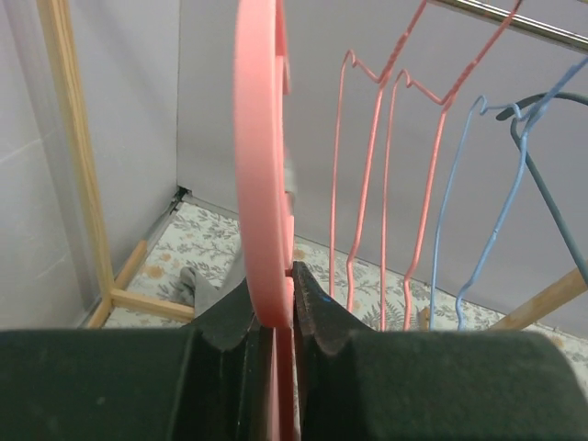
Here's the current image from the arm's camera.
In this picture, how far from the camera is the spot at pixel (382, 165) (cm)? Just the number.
66.5

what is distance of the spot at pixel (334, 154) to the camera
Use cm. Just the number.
66.5

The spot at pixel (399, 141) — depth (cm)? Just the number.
62.7

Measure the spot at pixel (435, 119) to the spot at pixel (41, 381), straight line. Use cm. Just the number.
64.0

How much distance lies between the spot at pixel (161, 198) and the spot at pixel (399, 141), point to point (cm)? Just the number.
49.9

